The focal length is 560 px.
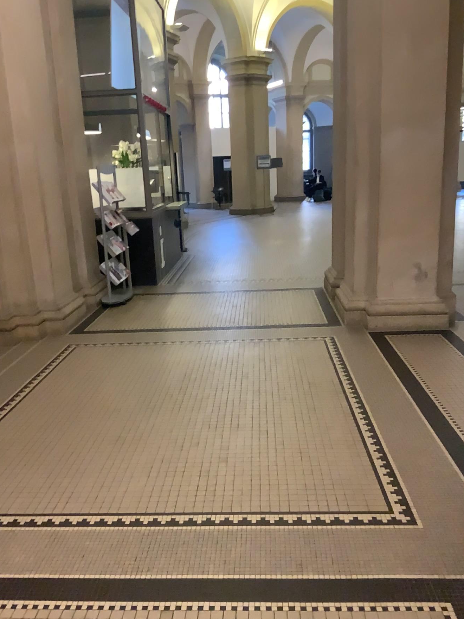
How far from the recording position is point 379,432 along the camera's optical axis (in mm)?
3177

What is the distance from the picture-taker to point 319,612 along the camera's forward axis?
1.93 meters

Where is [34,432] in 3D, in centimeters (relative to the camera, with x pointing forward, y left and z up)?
(336, 118, -74)

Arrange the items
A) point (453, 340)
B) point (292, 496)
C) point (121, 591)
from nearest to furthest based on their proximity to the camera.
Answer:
point (121, 591) → point (292, 496) → point (453, 340)

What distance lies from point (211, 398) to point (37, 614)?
6.28 feet

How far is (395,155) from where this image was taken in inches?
192

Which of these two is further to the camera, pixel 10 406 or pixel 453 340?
pixel 453 340

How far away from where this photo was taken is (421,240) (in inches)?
194

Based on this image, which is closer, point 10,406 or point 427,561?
point 427,561

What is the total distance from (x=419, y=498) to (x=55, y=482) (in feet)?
5.71

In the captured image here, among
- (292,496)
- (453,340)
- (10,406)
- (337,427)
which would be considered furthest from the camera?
(453,340)

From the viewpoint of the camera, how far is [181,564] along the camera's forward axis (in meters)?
2.19

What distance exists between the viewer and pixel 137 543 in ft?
7.63

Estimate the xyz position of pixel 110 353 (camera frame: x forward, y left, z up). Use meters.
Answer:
(4.70, 1.01, -0.37)

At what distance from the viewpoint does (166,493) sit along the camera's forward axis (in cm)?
267

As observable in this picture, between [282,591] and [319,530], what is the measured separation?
38 cm

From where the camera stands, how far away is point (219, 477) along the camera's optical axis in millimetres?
2795

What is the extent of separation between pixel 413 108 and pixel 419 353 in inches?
81.1

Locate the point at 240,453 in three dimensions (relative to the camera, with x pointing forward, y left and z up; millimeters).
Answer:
(3019, -43, -773)

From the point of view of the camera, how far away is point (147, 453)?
3.05 metres

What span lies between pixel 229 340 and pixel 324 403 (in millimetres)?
1499

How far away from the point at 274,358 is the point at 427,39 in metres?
2.85
